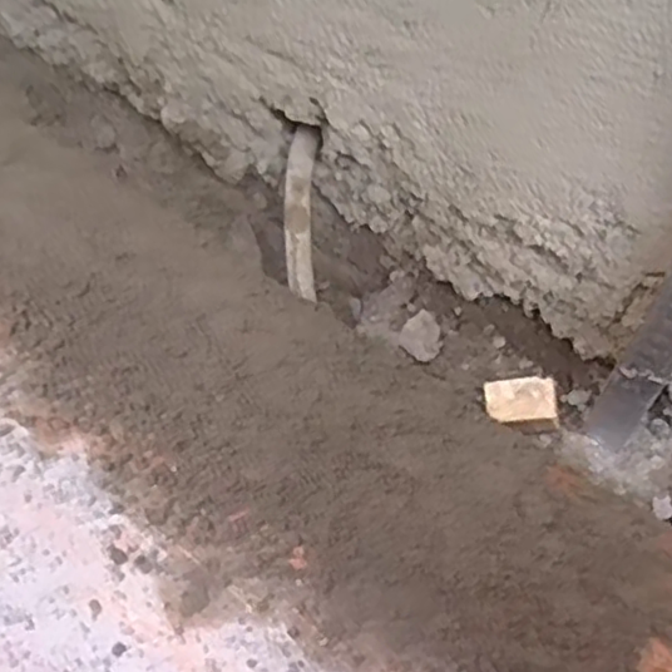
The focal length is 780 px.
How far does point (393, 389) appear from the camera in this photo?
57.5 centimetres

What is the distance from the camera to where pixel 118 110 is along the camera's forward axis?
80.4 cm

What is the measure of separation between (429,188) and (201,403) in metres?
0.226

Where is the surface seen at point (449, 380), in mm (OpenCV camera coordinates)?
(99, 39, 677)

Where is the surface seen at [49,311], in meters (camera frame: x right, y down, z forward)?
(-0.215, -0.018, 0.592)

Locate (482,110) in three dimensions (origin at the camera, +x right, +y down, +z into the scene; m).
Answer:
(0.092, -0.141, 0.492)

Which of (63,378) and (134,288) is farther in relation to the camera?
(134,288)

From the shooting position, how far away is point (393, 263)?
2.311 ft

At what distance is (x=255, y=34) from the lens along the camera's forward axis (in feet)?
1.877

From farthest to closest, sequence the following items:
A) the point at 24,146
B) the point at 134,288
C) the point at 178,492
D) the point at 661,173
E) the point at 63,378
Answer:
the point at 24,146 → the point at 134,288 → the point at 63,378 → the point at 178,492 → the point at 661,173

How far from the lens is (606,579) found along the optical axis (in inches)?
18.88

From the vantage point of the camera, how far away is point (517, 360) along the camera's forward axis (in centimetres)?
68.0

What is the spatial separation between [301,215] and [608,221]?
0.270m

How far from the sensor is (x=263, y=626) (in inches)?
16.89

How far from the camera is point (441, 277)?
2.156 ft

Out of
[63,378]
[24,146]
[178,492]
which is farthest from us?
[24,146]

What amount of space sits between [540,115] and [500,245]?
0.428 feet

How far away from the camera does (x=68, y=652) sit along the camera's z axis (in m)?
0.399

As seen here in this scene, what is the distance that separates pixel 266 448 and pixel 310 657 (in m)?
0.146

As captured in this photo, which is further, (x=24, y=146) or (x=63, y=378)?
(x=24, y=146)

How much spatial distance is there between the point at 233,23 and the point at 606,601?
0.471 meters

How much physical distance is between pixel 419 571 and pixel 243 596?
106 millimetres

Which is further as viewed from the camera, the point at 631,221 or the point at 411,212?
the point at 411,212
